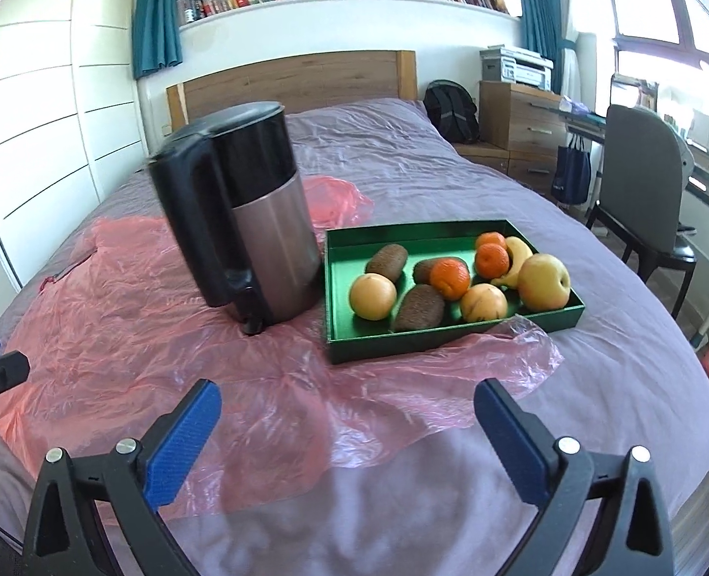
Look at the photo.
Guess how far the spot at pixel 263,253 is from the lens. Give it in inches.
Roughly 11.5 in.
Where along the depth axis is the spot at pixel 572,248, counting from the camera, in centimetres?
It's about 40.6 cm away.
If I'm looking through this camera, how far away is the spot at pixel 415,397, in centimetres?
That's 22.5 cm.
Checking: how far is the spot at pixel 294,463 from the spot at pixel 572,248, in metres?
About 0.500 m.
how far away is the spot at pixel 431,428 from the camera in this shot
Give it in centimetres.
Depth: 19.2 cm.
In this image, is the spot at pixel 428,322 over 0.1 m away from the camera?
yep
